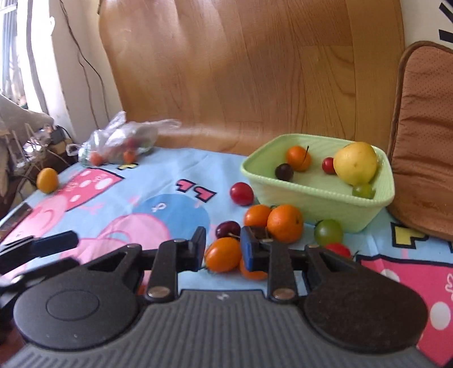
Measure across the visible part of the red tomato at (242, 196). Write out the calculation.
Actual size ≈ 2.8 cm
Edges: (242, 182), (242, 205)
Size in pixels = 205 − 182 = 23 px
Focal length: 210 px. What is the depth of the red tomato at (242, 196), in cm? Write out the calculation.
Depth = focal length × actual size / size in pixels = 210 × 2.8 / 23 = 25.6 cm
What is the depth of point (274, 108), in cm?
36.3
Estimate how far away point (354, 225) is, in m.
0.173
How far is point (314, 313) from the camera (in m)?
0.043
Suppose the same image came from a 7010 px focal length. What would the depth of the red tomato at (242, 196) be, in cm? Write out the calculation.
Depth = focal length × actual size / size in pixels = 7010 × 2.8 / 23 = 853.4 cm
